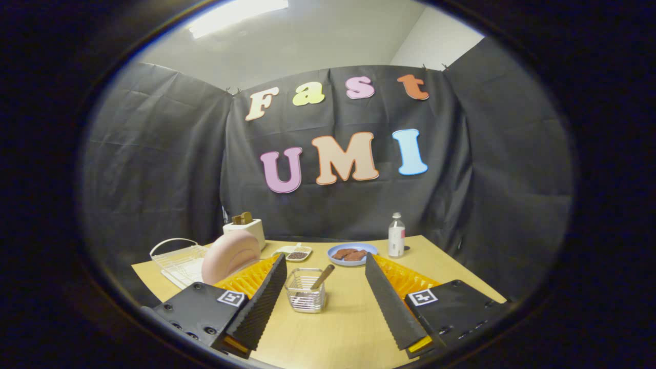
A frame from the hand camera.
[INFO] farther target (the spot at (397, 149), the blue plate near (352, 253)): spot at (397, 149)
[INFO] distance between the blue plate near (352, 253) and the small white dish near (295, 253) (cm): 23.8
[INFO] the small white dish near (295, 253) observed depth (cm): 64.9
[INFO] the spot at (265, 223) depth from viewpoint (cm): 103.1
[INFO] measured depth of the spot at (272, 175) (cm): 102.1
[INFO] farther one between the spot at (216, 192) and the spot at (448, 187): spot at (216, 192)
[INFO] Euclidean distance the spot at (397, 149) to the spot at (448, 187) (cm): 37.6
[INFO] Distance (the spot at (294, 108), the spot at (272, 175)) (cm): 53.8
